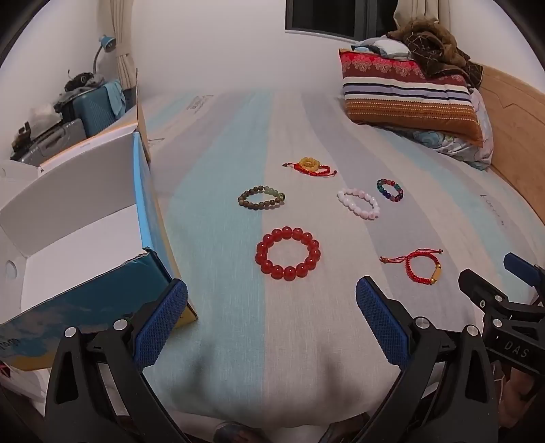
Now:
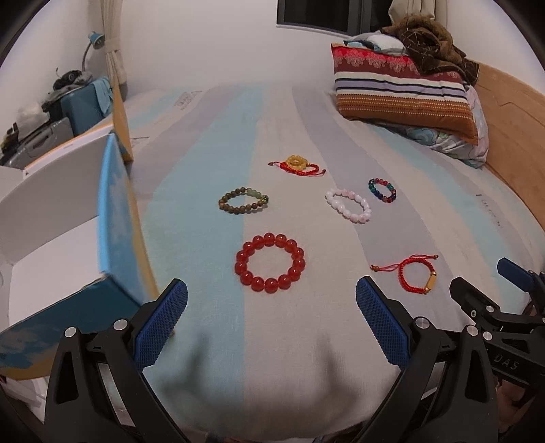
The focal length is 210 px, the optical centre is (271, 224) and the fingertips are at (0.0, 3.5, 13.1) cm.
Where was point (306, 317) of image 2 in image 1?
[321, 303]
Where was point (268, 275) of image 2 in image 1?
[287, 264]
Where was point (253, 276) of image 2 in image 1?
[273, 265]
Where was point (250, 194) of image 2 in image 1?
[268, 192]
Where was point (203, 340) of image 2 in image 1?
[225, 327]
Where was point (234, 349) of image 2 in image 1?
[254, 335]
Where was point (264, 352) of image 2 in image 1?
[282, 337]
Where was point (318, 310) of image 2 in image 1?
[332, 296]
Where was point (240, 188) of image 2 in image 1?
[258, 187]
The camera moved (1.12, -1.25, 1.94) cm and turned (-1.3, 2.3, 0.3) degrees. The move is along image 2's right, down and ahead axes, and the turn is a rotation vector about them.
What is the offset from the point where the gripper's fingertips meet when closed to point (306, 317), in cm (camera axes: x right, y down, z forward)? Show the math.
Same point in image 1: (321, 303)
Lens distortion: too large to triangulate
Depth by eye ≈ 18.2 cm
Right of the camera ≈ 3.3 cm
Down from the camera ≈ 8.8 cm
Offset = (right, down, depth) − fingertips = (3.3, 8.8, 18.2) − (0.0, 3.5, 13.1) = (3.3, 5.3, 5.1) cm
Between the fingers? no
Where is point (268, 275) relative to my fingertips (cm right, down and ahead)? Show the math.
Same point in image 1: (287, 264)
Lens distortion: small
Without the rotation = (287, 264) rotated by (1.3, -2.3, -0.3) degrees = (279, 259)
Parallax in y = 259 − 275 = -16 px
Pixels from centre = 259 − 224 = 35 px
Depth = (focal length × move down − pixels from centre × move ahead) ÷ parallax = (210 × (-1.25) − 35 × 1.94) ÷ (-16) = (-262.5 − 67.9) ÷ (-16) = -330.4 ÷ (-16) = 20.6 cm
Right of the camera ≈ -0.3 cm
Down from the camera ≈ 5.2 cm
Offset = (right, down, depth) − fingertips = (-0.3, 5.2, 20.6) − (0.0, 3.5, 13.1) = (-0.3, 1.7, 7.5) cm
Between the fingers? no
